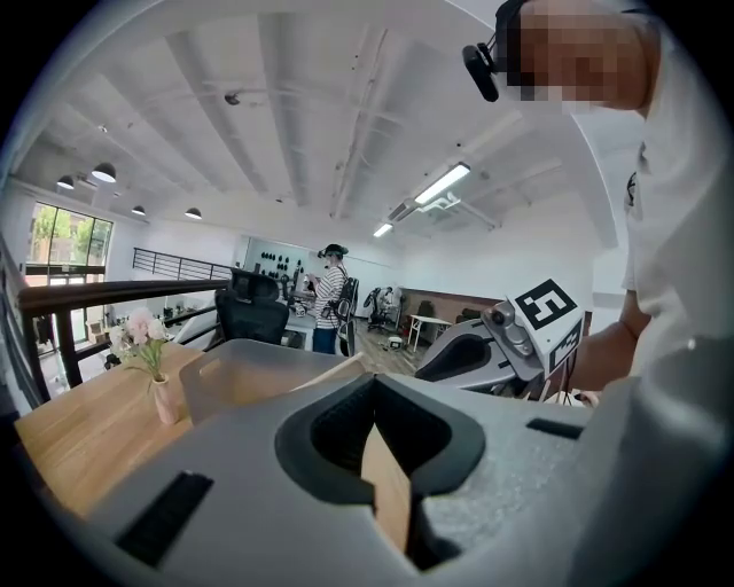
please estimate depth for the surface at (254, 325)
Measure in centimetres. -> 95.5 centimetres.
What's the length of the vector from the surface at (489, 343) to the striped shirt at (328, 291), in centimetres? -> 151.6 centimetres.
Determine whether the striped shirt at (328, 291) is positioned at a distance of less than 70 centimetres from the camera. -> Nope.
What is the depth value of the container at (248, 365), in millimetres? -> 401 millimetres.
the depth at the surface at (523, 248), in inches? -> 85.1 inches.
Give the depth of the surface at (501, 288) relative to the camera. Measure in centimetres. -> 248.9 centimetres.
